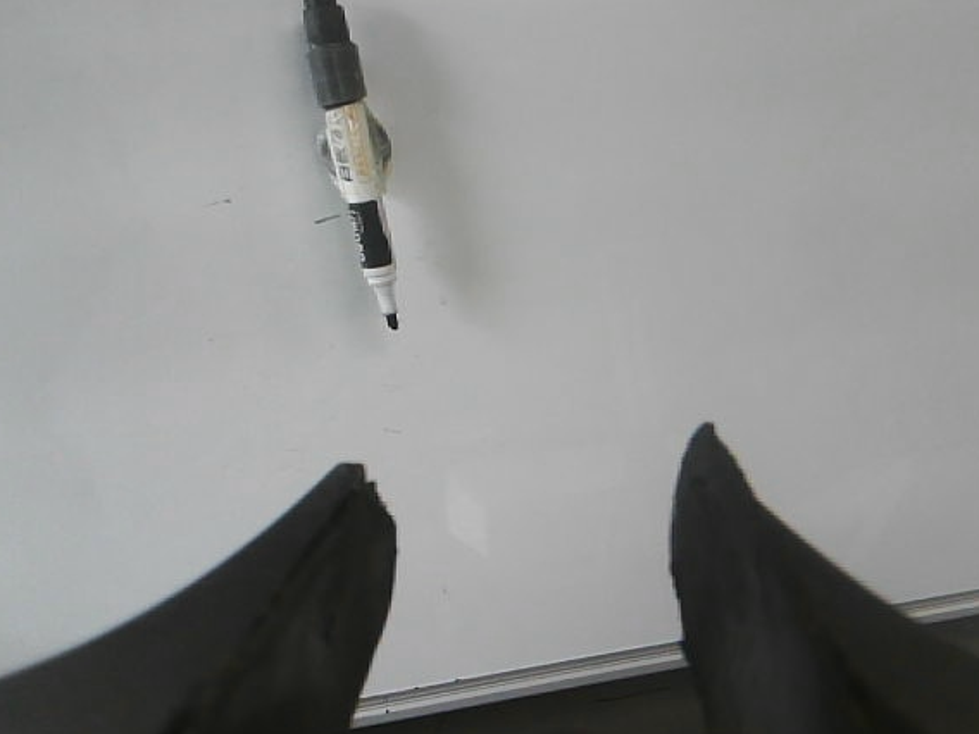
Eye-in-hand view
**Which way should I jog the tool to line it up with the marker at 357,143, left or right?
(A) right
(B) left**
B

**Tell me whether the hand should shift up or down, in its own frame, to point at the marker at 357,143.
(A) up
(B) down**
A

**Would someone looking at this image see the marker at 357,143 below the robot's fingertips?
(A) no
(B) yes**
A

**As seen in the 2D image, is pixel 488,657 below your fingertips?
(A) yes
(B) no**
A

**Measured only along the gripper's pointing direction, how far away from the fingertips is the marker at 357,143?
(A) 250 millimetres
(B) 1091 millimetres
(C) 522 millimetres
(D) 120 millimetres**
A

